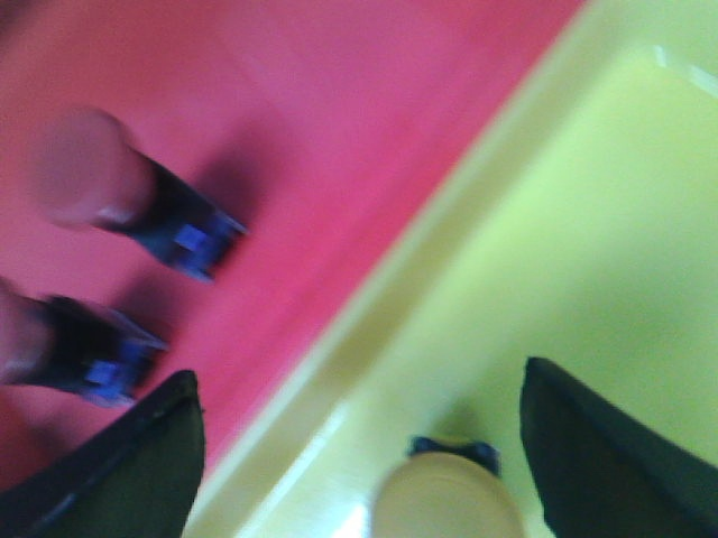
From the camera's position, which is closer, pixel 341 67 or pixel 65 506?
pixel 65 506

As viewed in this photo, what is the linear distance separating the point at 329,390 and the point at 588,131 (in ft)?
0.482

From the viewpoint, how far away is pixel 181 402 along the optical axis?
0.335 ft

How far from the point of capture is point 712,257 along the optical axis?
205mm

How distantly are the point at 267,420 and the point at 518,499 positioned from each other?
95 millimetres

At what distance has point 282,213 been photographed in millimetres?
245

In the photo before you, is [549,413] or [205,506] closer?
[549,413]

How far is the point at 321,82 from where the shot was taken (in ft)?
0.837

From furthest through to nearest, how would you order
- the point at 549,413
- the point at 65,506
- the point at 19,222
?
the point at 19,222 > the point at 549,413 > the point at 65,506

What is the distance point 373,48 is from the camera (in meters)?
0.253

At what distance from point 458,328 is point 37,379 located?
0.150 meters

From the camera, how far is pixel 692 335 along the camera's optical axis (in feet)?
0.659

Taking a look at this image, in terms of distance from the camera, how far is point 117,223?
18.3cm

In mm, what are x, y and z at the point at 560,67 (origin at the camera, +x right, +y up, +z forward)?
(77, 71, 209)

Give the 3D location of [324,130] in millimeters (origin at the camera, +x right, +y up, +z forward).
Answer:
(-14, 57, 249)

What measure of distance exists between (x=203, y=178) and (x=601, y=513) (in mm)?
217

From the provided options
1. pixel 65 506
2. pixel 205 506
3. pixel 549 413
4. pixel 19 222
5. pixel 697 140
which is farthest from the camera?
pixel 19 222

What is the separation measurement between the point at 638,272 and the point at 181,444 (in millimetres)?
178

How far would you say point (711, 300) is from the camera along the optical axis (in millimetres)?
202

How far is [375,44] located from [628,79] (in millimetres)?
109

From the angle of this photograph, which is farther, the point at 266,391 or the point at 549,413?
the point at 266,391

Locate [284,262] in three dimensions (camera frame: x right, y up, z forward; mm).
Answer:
(-31, -3, 239)

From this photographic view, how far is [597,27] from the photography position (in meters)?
0.211
